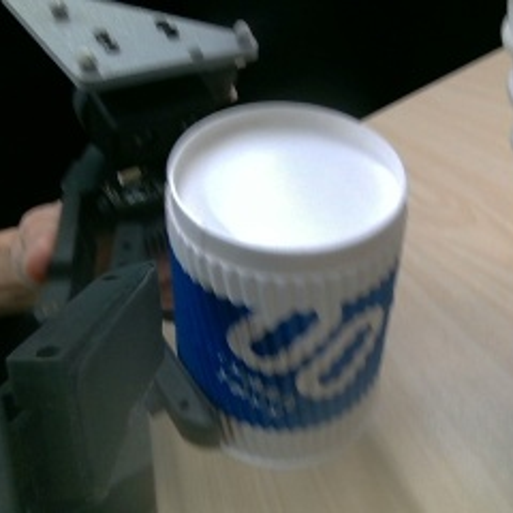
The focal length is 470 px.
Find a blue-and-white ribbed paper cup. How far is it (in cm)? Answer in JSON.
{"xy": [287, 176], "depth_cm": 11.0}
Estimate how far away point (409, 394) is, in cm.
23.9
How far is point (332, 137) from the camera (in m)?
0.122
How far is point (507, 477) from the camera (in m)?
0.193
